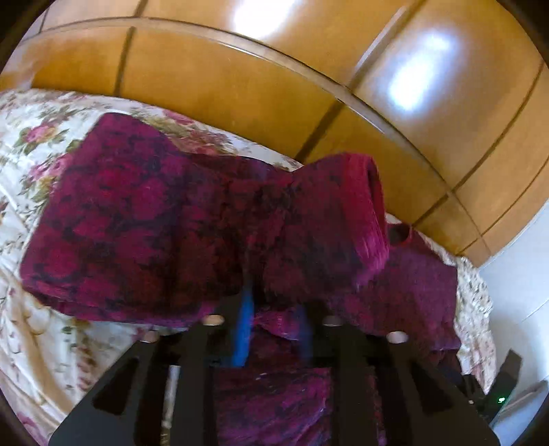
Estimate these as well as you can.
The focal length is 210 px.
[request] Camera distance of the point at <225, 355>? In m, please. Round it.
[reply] 0.06
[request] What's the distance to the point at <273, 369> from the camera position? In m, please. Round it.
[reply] 0.11
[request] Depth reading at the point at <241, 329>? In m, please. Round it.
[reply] 0.07
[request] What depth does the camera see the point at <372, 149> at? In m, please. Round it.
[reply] 0.35
